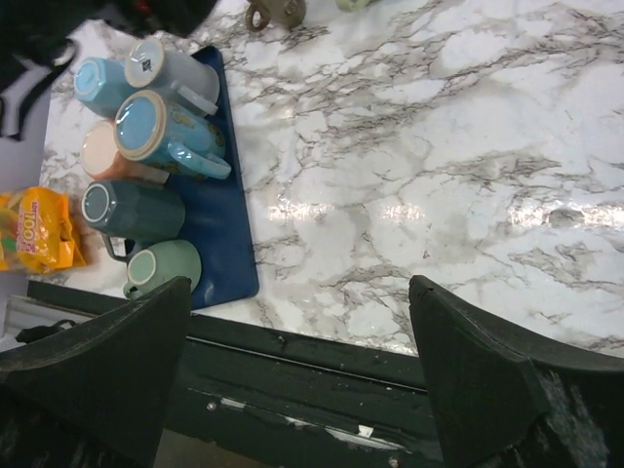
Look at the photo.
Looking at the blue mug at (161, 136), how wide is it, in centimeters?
roughly 7.8 centimeters
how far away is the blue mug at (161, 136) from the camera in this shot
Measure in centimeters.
roughly 42.5 centimeters
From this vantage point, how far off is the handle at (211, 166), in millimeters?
roughly 456 millimeters
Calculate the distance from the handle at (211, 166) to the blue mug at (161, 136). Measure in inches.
roughly 2.5 inches
